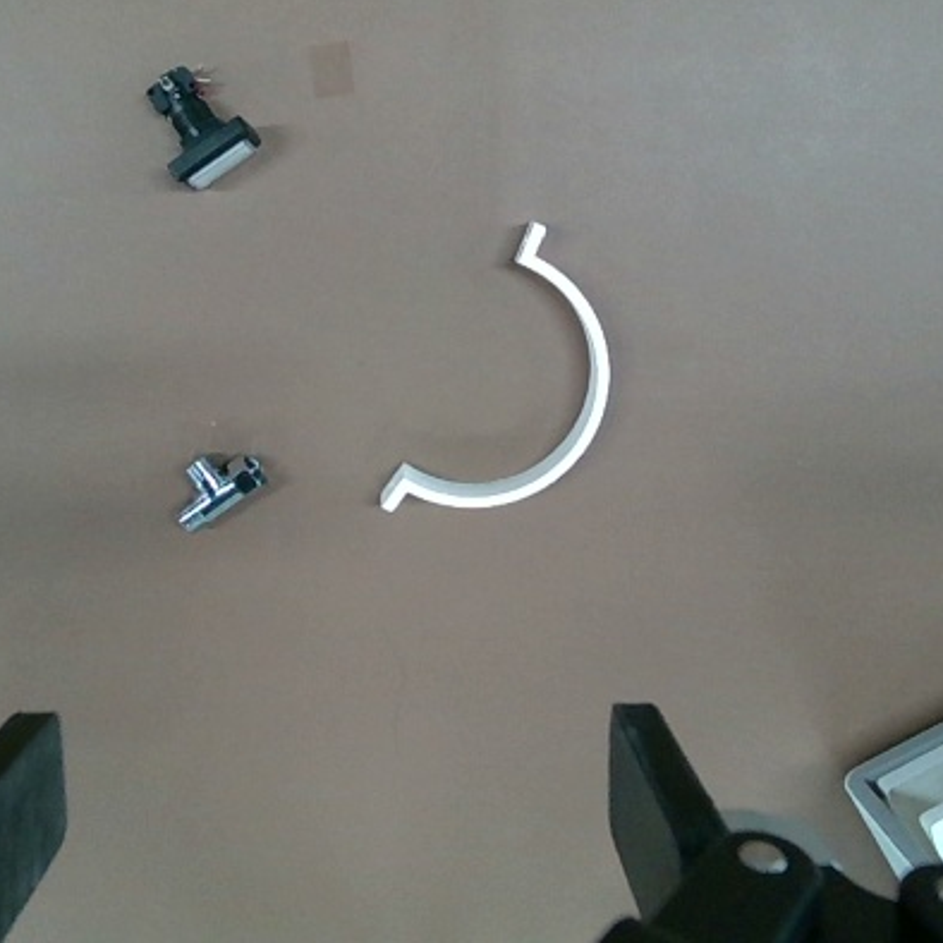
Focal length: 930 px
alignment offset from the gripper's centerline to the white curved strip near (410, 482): right by 1.6 cm, down by 3.6 cm
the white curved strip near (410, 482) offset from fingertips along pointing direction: 40.4 cm
